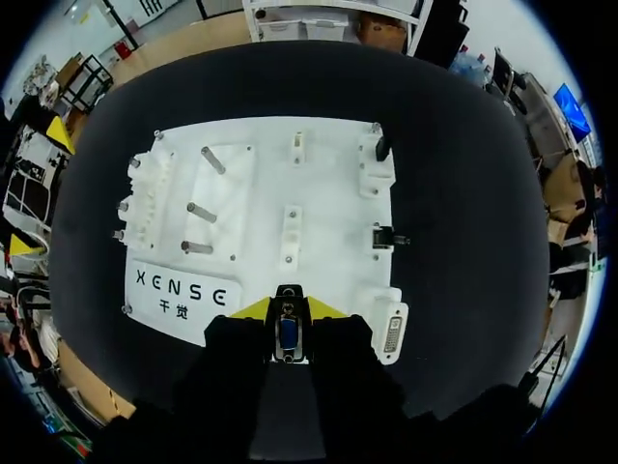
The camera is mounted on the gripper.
range to the USB connector at pixel (287, 332) ... 9.0 cm.
estimated depth of pixel (221, 260) ... 17.7 cm.
depth at pixel (254, 100) ... 22.5 cm.
measured depth of pixel (368, 62) ... 23.6 cm.
pixel (238, 304) distance to camera ... 17.3 cm.
pixel (404, 220) distance from lens ... 18.5 cm.
viewer distance to pixel (133, 158) ... 16.4 cm.
real distance the USB connector at pixel (287, 332) to pixel (404, 220) ... 15.7 cm.
